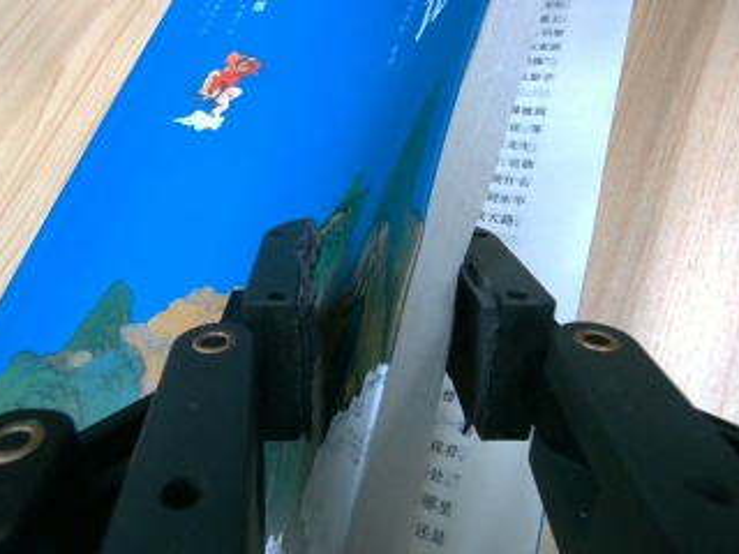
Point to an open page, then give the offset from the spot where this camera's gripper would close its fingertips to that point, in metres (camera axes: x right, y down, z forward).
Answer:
[548,174], offset (0.057, -0.027, 0.051)

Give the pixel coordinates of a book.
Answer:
(271, 151)

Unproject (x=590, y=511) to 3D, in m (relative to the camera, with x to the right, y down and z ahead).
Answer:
(0.027, 0.029, 0.064)

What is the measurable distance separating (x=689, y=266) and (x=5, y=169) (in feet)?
0.888

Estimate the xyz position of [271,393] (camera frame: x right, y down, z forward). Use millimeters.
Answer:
(-16, 19, 80)

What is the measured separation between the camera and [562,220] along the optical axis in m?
0.155

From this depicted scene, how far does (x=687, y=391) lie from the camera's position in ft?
0.439

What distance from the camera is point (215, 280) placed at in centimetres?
12.9

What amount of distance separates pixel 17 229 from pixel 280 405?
0.187m

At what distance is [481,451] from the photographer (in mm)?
122

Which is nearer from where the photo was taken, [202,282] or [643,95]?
[202,282]

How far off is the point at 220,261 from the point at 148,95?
0.278ft

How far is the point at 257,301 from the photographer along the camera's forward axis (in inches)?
3.02

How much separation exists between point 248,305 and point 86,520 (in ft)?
0.113

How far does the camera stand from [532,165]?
16.0cm

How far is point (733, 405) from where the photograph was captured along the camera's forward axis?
0.428ft

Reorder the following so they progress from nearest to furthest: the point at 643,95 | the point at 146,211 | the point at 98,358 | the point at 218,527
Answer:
the point at 218,527
the point at 98,358
the point at 146,211
the point at 643,95

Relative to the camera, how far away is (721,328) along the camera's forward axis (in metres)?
0.138

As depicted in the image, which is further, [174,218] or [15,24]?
[15,24]
